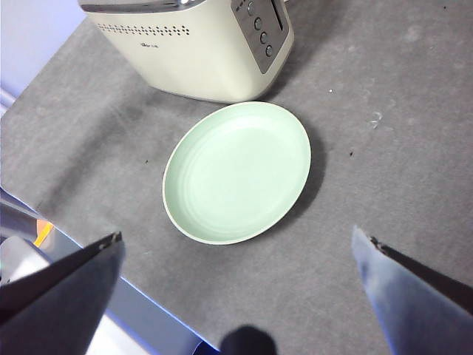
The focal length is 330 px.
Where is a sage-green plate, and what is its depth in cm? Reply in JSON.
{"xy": [237, 170], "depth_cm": 43.2}
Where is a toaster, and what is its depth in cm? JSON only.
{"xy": [220, 51], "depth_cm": 38.7}
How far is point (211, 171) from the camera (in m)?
0.448
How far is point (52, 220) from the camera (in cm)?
53.1
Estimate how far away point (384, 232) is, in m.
0.331
